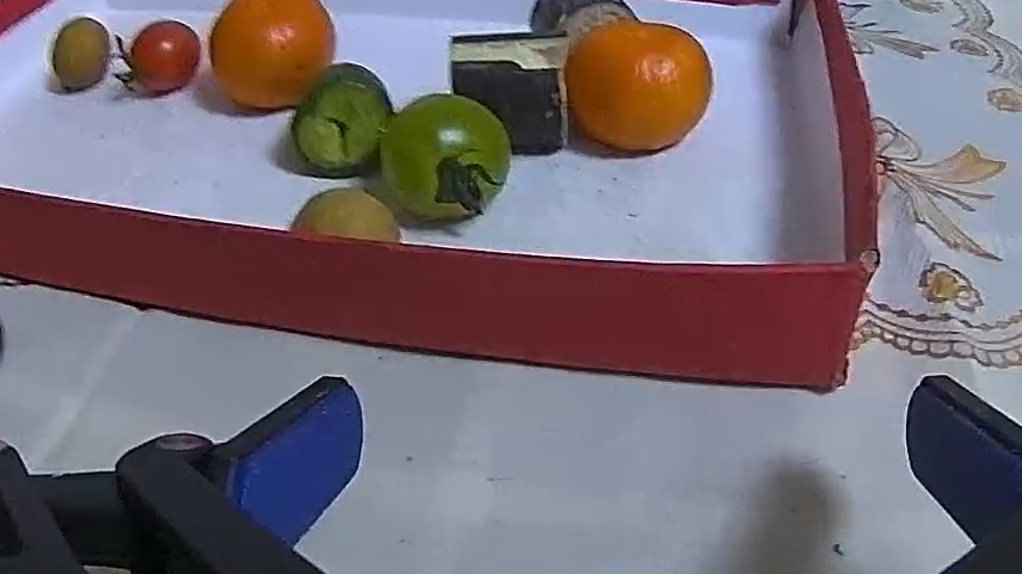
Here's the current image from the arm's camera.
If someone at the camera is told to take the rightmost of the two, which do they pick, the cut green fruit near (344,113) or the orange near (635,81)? the orange
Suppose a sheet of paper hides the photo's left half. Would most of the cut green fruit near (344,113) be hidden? yes
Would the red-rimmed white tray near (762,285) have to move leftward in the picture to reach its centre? yes
